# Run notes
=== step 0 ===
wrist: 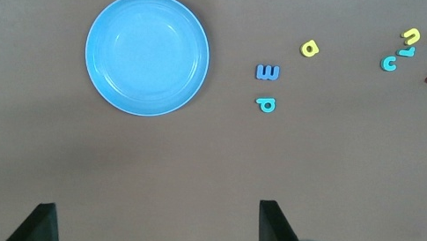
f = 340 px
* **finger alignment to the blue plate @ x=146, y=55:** 48 mm to the left; 66 mm up.
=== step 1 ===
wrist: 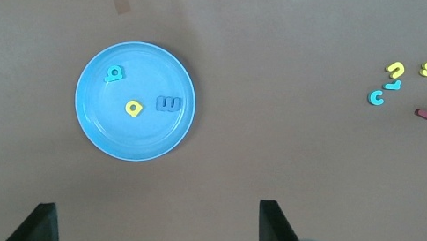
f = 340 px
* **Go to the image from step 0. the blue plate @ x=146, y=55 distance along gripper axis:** 409 mm.
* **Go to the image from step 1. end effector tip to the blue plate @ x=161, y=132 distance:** 420 mm.
